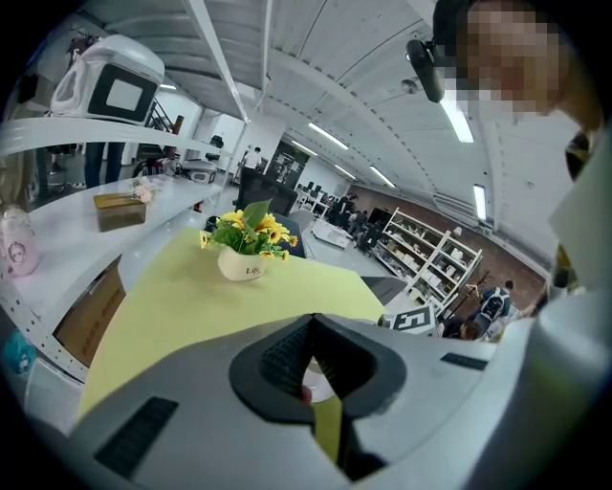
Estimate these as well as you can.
1. what depth is the point at x=219, y=235 at
0.31 m
2. What's the depth of the point at x=241, y=115 in this frame?
1.05 m
3. At what distance from the camera does the point at x=229, y=180 appear?
4.39 m
4. Along the viewing direction, how far away is the point at x=360, y=138?
3.17 m
5. Compute the norm of the vector from the point at x=200, y=330 to the point at x=443, y=263.
4.62 m
6. What's the distance to the point at x=443, y=263 from the camera position?
2.96 m
7. What depth does the camera see the point at x=332, y=198 at?
4.59 m
8. distance from camera to the point at x=200, y=330?
0.19 m
